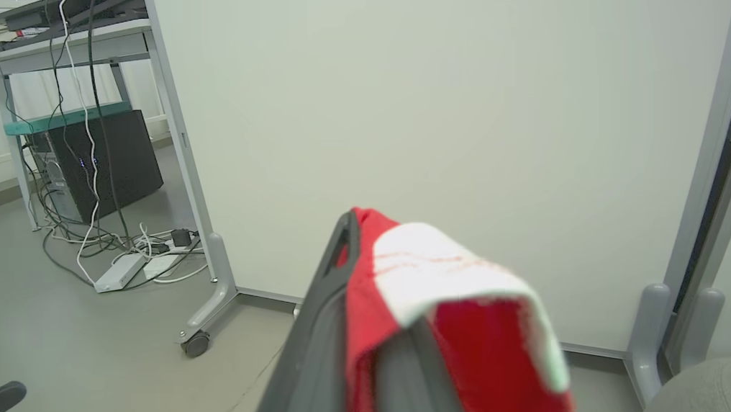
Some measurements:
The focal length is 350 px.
> Determine whether the dark computer tower at pixel (x=61, y=145) is narrower than 0.25m. Format: JSON
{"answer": false}
> Quick one: depth of the dark computer tower at pixel (x=61, y=145), in m? Format: JSON
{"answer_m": 1.42}
